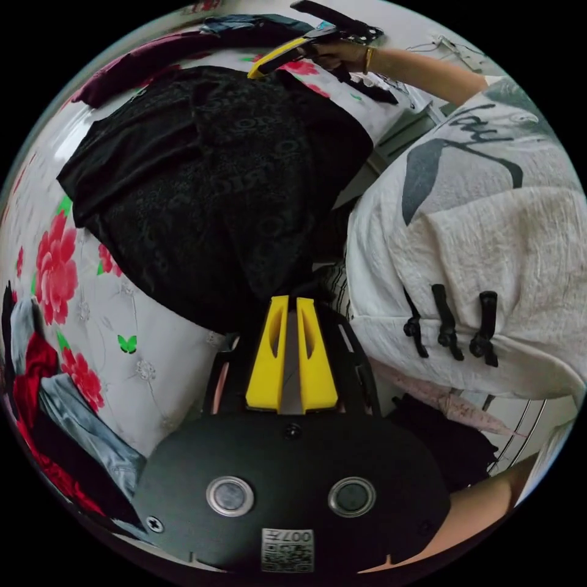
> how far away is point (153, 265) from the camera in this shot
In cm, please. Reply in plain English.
From where the picture was taken, point (153, 265) is about 15.7 centimeters away.
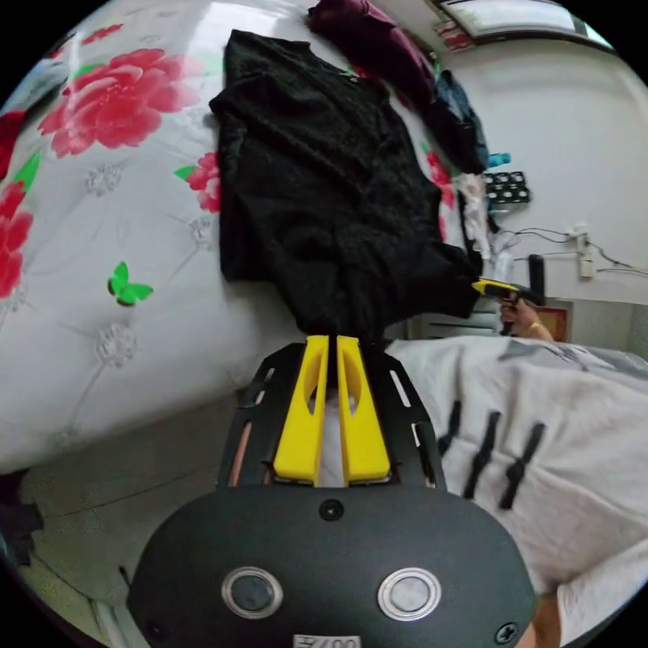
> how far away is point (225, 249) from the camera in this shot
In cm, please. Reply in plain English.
From where the picture was taken, point (225, 249) is about 18.9 centimeters away.
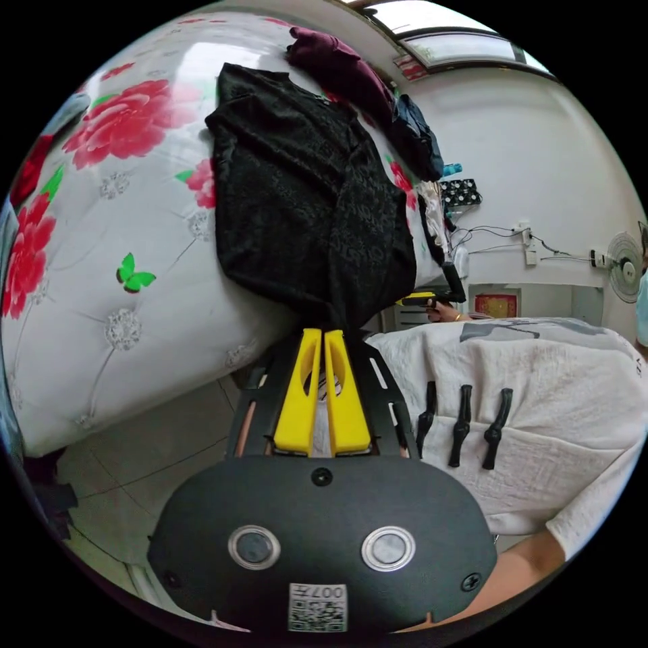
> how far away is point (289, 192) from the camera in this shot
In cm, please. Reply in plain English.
From where the picture was taken, point (289, 192) is about 21.8 centimeters away.
